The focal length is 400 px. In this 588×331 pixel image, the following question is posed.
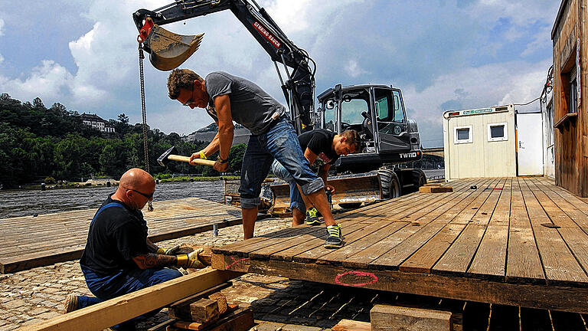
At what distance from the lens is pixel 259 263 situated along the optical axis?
8.48 ft

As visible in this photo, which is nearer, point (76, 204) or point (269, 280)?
point (269, 280)

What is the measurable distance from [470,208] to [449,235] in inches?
81.9

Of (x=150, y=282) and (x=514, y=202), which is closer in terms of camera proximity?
(x=150, y=282)

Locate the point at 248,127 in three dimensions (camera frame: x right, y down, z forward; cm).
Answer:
(-38, -32, 337)

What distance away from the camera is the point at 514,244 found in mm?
2686

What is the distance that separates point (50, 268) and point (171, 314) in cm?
291

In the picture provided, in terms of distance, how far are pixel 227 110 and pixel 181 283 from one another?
4.33 feet

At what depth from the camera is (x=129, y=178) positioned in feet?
8.79

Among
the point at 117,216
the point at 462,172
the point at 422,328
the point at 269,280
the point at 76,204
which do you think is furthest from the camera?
the point at 76,204

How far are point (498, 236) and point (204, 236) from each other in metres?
4.80

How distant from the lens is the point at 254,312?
9.85 ft

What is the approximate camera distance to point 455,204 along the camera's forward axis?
5.43 meters

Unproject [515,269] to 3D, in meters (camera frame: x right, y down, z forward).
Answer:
(1.13, 0.53, 2.03)

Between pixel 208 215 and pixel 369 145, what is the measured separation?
4211 mm

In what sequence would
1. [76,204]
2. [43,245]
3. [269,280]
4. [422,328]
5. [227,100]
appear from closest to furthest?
[422,328] < [227,100] < [269,280] < [43,245] < [76,204]

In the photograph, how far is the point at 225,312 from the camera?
2484 mm

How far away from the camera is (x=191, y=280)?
2.56 metres

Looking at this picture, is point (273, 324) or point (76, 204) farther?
point (76, 204)

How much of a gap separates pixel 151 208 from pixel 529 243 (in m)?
8.86

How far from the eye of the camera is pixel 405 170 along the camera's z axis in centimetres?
1180

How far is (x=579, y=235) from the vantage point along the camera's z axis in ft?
9.64

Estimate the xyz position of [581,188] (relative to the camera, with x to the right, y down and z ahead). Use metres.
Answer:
(4.28, 0.35, 5.94)
